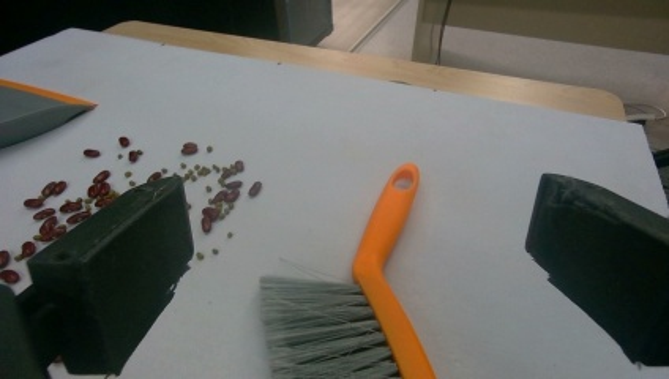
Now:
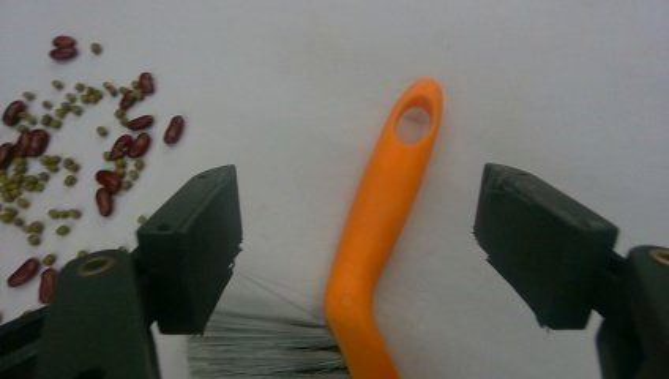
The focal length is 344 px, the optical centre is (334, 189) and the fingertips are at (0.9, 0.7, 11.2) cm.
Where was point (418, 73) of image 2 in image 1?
[404, 160]
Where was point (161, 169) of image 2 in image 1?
[244, 209]
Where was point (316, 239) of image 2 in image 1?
[344, 246]
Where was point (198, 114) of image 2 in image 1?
[270, 182]
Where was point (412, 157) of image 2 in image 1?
[404, 196]
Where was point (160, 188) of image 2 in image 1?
[241, 219]
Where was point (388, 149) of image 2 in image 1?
[389, 194]
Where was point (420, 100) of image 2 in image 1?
[406, 171]
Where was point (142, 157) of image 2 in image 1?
[233, 202]
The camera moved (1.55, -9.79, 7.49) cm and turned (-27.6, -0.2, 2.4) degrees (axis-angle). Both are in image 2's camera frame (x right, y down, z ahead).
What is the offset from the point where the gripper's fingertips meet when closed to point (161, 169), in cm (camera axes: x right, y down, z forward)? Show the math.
In image 1: (244, 209)
Lens distortion: small
Corrected for the turn = (244, 209) rotated by (27.6, 0.2, -2.4) degrees = (234, 38)
Shift in y = 38 − 169 = -131 px
Pixels from centre = 38 − 189 = -151 px
Depth = (focal length × move down − pixels from centre × move ahead) / shift = (344 × (-9.79) − (-151) × 7.49) / (-131) = (-3367.76 − (-1130.99)) / (-131) = -2236.77 / (-131) = 17.1 cm
Right of the camera = (x − centre x) × depth / focal length = (161 − 334) × 17.1 / 344 = -8.6 cm
Down from the camera = (y − centre y) × depth / focal length = (169 − 189) × 17.1 / 344 = -1.0 cm
Offset = (right, down, depth) − fingertips = (-8.6, -1.0, 17.1) − (0.9, 0.7, 11.2) = (-9.5, -1.7, 5.9) cm
Is that point where the fingertips would close? no
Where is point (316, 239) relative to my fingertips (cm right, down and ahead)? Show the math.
In image 1: (344, 246)
Lens distortion: small
Corrected for the turn = (344, 246) rotated by (27.6, 0.2, -2.4) degrees = (344, 75)
Shift in y = 75 − 239 = -164 px
Pixels from centre = 75 − 189 = -114 px
Depth = (focal length × move down − pixels from centre × move ahead) / shift = (344 × (-9.79) − (-114) × 7.49) / (-164) = (-3367.76 − (-853.86)) / (-164) = -2513.9 / (-164) = 15.3 cm
Right of the camera = (x − centre x) × depth / focal length = (316 − 334) × 15.3 / 344 = -0.8 cm
Down from the camera = (y − centre y) × depth / focal length = (239 − 189) × 15.3 / 344 = 2.2 cm
Offset = (right, down, depth) − fingertips = (-0.8, 2.2, 15.3) − (0.9, 0.7, 11.2) = (-1.7, 1.5, 4.1) cm
Is that point where the fingertips would close? no
